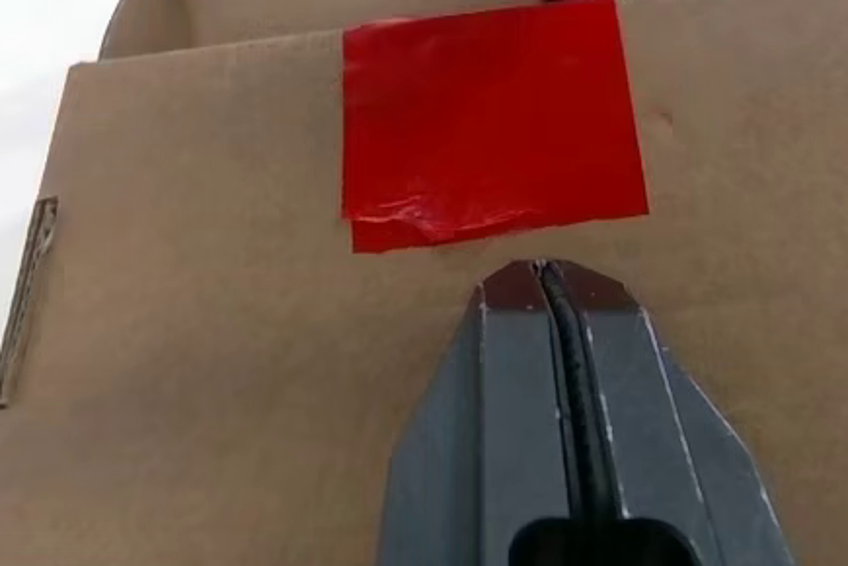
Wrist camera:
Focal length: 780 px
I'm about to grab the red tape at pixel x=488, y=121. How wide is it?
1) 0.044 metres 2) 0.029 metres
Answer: 1) 0.044 metres
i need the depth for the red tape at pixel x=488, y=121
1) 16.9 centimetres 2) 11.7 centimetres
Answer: 2) 11.7 centimetres
